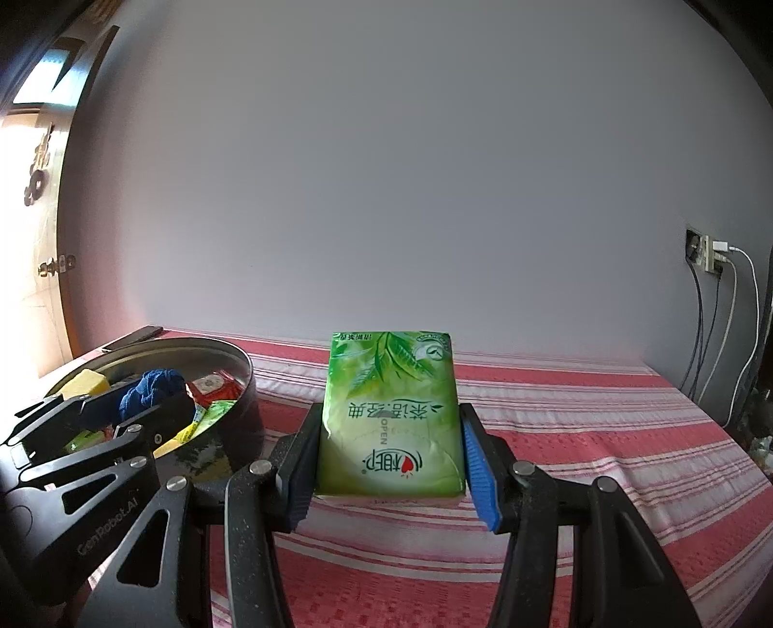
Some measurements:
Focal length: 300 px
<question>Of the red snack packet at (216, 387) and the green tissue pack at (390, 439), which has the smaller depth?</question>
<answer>the green tissue pack</answer>
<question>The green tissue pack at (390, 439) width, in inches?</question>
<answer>~2in</answer>
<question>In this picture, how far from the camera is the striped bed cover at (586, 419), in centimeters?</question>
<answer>~29cm</answer>
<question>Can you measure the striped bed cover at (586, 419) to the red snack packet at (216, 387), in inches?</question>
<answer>~17in</answer>
